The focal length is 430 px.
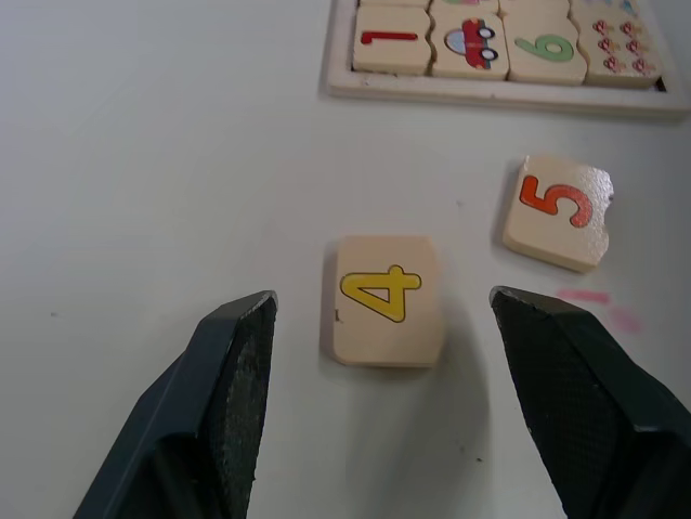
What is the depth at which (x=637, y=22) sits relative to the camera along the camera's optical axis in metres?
0.17

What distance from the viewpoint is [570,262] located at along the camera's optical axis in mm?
119

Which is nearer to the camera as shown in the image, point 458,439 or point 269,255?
point 458,439

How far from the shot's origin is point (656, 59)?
0.520 ft

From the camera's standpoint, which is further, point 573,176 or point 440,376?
point 573,176

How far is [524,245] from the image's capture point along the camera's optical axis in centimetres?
12.0

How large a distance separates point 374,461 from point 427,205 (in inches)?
2.83

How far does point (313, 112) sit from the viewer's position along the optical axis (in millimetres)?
145

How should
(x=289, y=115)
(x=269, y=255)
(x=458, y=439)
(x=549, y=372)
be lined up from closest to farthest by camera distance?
1. (x=549, y=372)
2. (x=458, y=439)
3. (x=269, y=255)
4. (x=289, y=115)

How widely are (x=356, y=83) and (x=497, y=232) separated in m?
0.07

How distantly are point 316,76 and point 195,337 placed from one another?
116mm

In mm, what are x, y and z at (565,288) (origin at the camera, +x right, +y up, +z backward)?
(61, -8, -117)

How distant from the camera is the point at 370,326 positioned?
10.8cm

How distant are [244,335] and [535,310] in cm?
5.2

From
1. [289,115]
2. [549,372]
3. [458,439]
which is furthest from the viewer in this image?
[289,115]

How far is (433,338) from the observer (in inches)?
4.19

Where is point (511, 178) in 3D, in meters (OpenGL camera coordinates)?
(0.052, 0.026, -0.134)

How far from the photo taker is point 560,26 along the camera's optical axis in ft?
0.54

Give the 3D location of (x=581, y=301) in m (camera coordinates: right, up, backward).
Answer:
(0.064, -0.011, -0.115)

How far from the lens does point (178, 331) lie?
10.7cm

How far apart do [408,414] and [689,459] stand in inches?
2.26

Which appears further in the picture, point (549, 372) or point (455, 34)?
point (455, 34)
